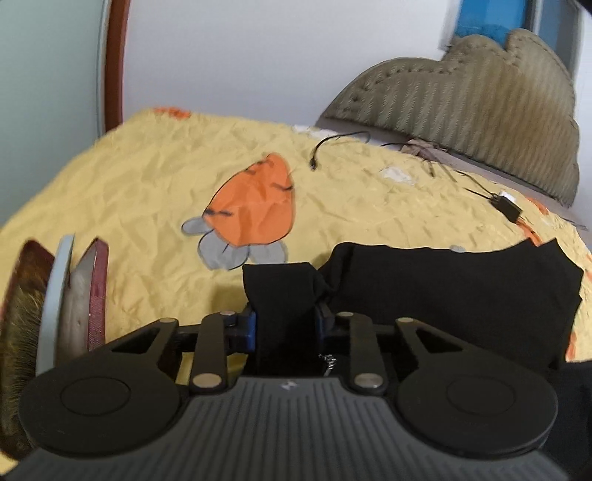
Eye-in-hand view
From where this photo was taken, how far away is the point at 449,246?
about 31.8 cm

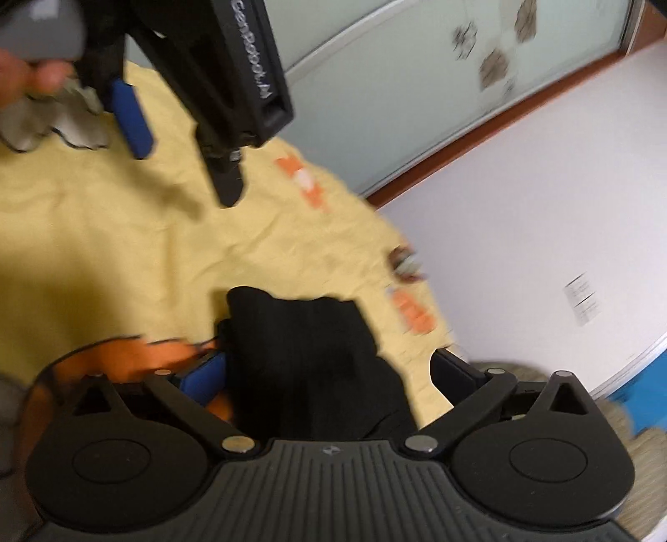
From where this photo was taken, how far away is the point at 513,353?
about 98.3 cm

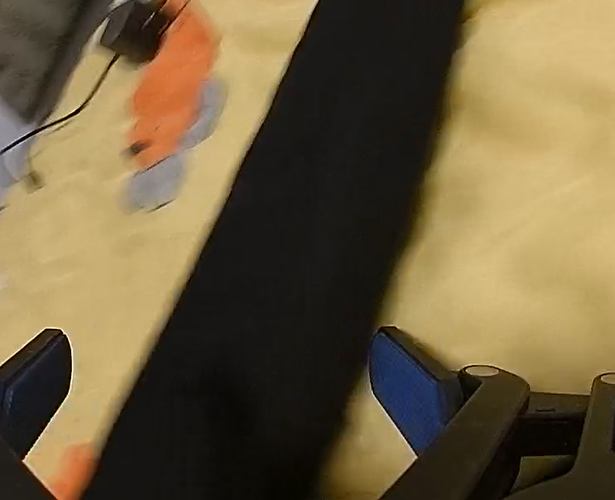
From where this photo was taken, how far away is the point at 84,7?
about 90.5 cm

